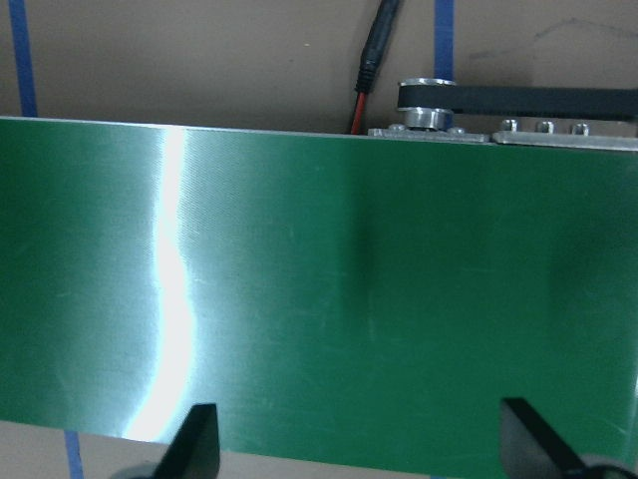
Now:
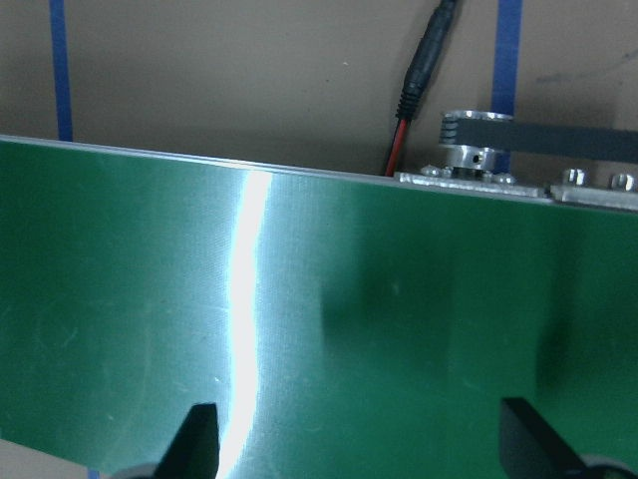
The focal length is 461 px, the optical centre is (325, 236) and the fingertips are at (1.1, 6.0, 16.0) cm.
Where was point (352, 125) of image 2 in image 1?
[316, 99]
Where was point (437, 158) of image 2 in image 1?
[396, 120]
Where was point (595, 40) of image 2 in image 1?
[513, 23]
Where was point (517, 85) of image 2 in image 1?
[454, 61]
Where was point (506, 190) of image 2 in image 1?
[460, 137]
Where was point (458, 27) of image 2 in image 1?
[402, 12]
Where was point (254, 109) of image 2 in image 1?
[223, 88]
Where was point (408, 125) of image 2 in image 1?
[366, 97]
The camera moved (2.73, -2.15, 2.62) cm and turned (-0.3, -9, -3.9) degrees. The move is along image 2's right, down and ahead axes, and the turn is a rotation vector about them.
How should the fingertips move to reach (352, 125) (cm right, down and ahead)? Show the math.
In image 1: (316, 99)
Lens distortion: small
Corrected for the turn = (316, 99) rotated by (0.3, 9, 3.9) degrees = (398, 97)
Parallax in x = 398 - 352 = 46 px
Pixels from centre = 398 - 325 = 73 px
Depth = (focal length · move right - pixels from centre · move ahead) / parallax = (461 · 2.73 - 73 · 2.62) / 46 = (1258.53 - 191.26) / 46 = 1067.27 / 46 = 23.2 cm
Right of the camera = (x - centre x) · depth / focal length = (352 - 325) · 23.2 / 461 = 1.4 cm
Down from the camera = (y - centre y) · depth / focal length = (125 - 236) · 23.2 / 461 = -5.6 cm
Offset = (right, down, depth) - fingertips = (1.4, -5.6, 23.2) - (1.1, 6.0, 16.0) = (0.3, -11.6, 7.2) cm
Is that point where the fingertips would close? no
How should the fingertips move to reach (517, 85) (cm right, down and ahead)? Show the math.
In image 1: (454, 61)
Lens distortion: small
Corrected for the turn = (454, 61) rotated by (0.3, 9, 3.9) degrees = (550, 60)
Parallax in x = 550 - 517 = 33 px
Pixels from centre = 550 - 325 = 225 px
Depth = (focal length · move right - pixels from centre · move ahead) / parallax = (461 · 2.73 - 225 · 2.62) / 33 = (1258.53 - 589.5) / 33 = 669.03 / 33 = 20.3 cm
Right of the camera = (x - centre x) · depth / focal length = (517 - 325) · 20.3 / 461 = 8.5 cm
Down from the camera = (y - centre y) · depth / focal length = (85 - 236) · 20.3 / 461 = -6.6 cm
Offset = (right, down, depth) - fingertips = (8.5, -6.6, 20.3) - (1.1, 6.0, 16.0) = (7.4, -12.6, 4.3) cm
Is that point where the fingertips would close? no
